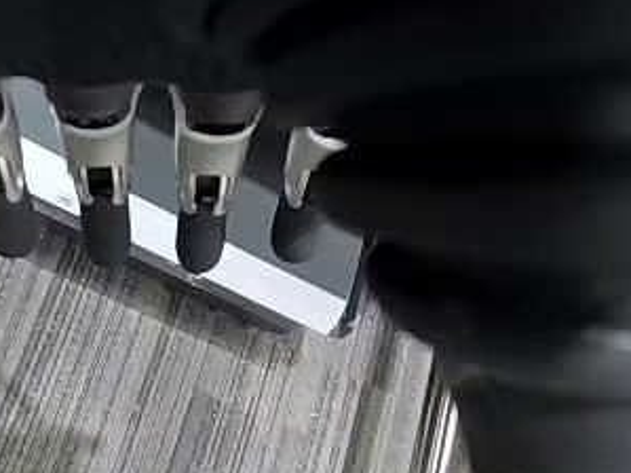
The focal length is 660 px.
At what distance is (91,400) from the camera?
570 mm

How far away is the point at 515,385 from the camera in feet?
0.18

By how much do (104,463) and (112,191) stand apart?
0.46 metres

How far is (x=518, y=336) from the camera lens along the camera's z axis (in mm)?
53

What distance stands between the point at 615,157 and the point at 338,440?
2.279ft

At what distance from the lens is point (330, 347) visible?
74.1 cm

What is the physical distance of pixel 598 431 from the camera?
6.4 centimetres

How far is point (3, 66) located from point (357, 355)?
0.69m

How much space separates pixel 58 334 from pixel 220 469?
209 millimetres

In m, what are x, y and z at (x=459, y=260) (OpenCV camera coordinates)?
(0.011, 0.002, 0.055)

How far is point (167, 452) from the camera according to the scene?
0.59 m

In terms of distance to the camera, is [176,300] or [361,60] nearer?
[361,60]

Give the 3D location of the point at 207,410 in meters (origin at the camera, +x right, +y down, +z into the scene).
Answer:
(-0.106, 0.173, 0.632)

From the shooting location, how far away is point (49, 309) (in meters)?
0.58

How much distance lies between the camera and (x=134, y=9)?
0.07m

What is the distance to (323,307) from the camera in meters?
0.56

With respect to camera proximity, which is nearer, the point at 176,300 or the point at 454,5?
the point at 454,5

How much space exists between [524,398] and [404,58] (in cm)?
3.4

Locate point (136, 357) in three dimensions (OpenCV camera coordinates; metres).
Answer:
(-0.173, 0.115, 0.609)
